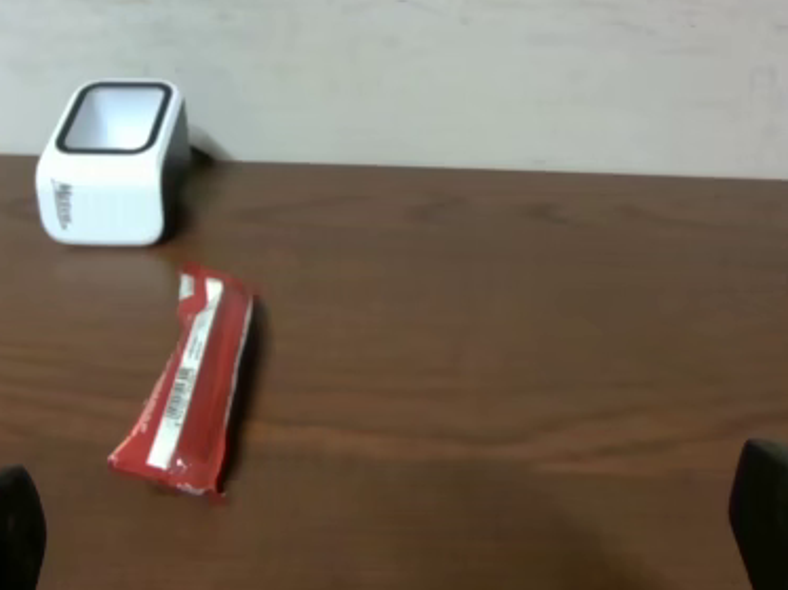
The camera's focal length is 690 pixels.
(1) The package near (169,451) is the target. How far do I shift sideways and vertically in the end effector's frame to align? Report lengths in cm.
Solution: left 8.6 cm; down 12.0 cm
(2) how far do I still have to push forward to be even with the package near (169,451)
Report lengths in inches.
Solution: around 6.2 in
